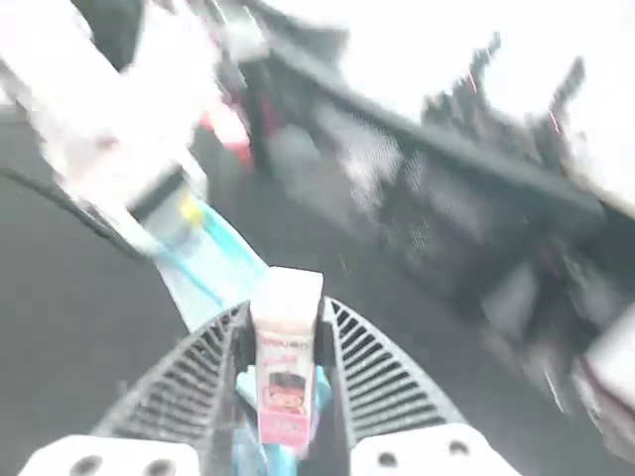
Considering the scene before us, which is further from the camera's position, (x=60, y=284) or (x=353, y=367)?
(x=60, y=284)

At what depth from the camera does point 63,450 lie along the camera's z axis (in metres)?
0.07

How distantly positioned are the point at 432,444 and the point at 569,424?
47.1 centimetres

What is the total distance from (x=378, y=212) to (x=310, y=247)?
0.14 meters

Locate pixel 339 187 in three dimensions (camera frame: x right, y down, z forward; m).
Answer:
(0.041, -0.071, 0.678)

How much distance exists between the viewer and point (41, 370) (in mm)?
350

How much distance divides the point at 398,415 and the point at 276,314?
0.04 metres

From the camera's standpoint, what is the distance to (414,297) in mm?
545

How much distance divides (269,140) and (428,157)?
0.25 meters

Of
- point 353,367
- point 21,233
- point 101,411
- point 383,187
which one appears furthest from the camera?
point 383,187

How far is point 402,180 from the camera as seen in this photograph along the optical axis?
1.962ft

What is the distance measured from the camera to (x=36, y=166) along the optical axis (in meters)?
0.55

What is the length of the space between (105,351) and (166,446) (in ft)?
1.13

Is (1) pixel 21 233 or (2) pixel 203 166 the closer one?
(1) pixel 21 233

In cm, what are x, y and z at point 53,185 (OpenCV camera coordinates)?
(-30.5, -5.8, 53.0)

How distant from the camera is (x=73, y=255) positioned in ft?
1.49

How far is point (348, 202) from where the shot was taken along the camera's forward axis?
67.7 cm

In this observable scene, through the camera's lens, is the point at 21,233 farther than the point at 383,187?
No

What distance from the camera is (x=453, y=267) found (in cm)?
60.4

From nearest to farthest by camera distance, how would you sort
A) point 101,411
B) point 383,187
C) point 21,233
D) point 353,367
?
point 353,367, point 101,411, point 21,233, point 383,187

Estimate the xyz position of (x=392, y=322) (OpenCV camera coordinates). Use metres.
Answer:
(0.089, 0.098, 0.500)

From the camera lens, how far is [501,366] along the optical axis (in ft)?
1.61

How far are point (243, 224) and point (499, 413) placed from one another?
1.155ft
